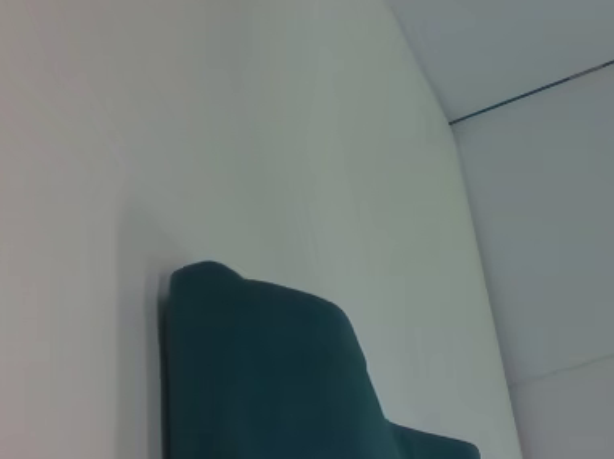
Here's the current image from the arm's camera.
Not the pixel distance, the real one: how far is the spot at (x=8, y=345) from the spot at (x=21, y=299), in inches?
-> 0.7 in
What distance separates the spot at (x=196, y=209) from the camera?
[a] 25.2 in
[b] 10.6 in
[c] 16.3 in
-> [c] 16.3 in
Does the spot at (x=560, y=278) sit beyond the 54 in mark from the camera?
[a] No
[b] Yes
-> [a] No
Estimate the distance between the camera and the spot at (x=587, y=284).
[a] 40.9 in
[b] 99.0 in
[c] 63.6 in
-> [a] 40.9 in
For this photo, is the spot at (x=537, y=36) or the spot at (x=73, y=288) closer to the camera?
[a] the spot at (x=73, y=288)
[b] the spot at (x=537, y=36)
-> [a] the spot at (x=73, y=288)
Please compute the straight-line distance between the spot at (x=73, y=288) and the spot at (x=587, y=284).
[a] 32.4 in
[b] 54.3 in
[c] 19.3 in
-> [a] 32.4 in
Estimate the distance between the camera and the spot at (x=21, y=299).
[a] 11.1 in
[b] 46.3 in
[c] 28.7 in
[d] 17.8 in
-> [a] 11.1 in
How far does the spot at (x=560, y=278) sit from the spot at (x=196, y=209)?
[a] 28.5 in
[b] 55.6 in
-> [a] 28.5 in
